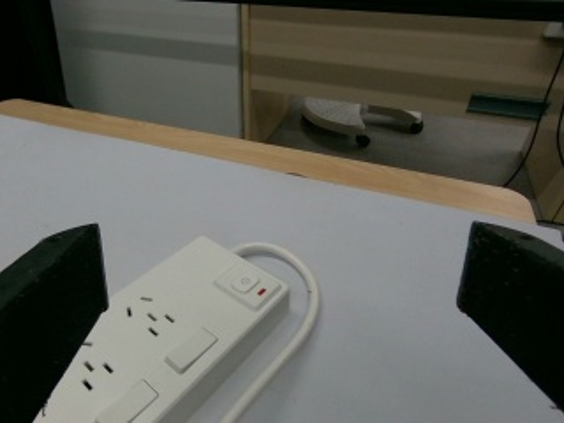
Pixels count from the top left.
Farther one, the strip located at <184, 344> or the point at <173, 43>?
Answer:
the point at <173, 43>
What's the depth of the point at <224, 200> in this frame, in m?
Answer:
0.374 meters
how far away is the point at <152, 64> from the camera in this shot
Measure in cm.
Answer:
146.1 centimeters
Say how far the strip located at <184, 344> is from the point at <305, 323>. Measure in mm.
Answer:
80 millimeters
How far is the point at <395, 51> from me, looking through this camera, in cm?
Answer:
124.8 centimeters
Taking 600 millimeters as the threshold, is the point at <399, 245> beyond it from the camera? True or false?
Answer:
false
